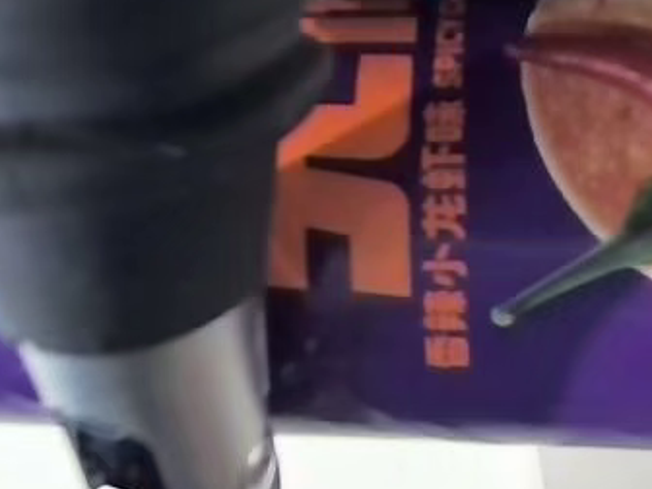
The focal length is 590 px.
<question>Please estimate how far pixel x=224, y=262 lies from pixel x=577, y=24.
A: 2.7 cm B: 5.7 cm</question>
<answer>B</answer>
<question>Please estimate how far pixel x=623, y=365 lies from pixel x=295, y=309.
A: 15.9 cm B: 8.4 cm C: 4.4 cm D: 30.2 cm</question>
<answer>C</answer>
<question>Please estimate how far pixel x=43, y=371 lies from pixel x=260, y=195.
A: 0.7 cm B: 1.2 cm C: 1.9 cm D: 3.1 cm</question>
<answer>D</answer>
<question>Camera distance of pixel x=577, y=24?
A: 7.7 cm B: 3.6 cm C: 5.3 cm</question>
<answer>A</answer>
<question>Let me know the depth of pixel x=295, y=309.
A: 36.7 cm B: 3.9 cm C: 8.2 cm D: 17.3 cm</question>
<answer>C</answer>
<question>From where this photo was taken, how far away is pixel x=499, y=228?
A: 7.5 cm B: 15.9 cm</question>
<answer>A</answer>
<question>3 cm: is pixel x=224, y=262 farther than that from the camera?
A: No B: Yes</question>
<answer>B</answer>
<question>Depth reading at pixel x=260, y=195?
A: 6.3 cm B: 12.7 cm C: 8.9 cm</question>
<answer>A</answer>
